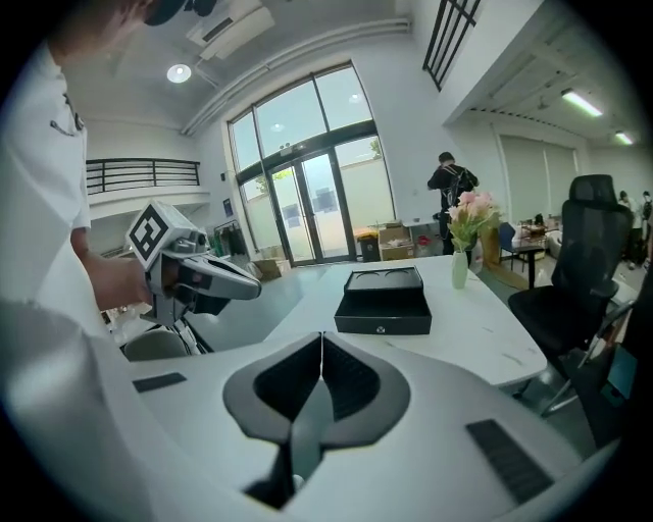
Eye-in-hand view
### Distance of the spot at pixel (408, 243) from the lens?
209 centimeters.

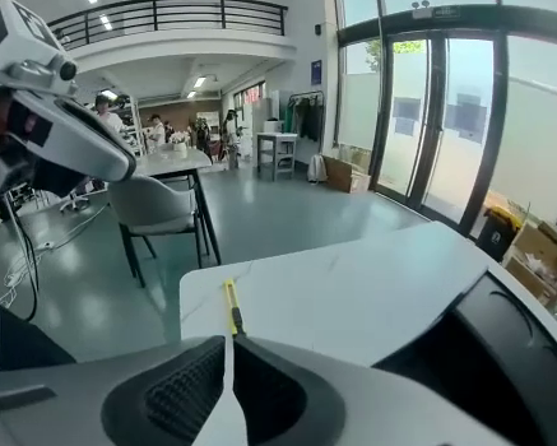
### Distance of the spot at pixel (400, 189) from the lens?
285 centimeters.

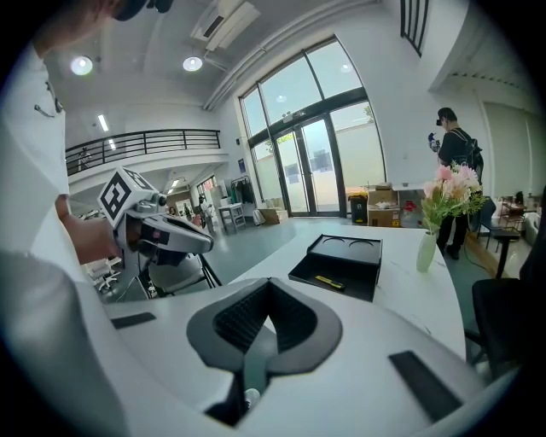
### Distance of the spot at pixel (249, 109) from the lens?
360 centimeters.

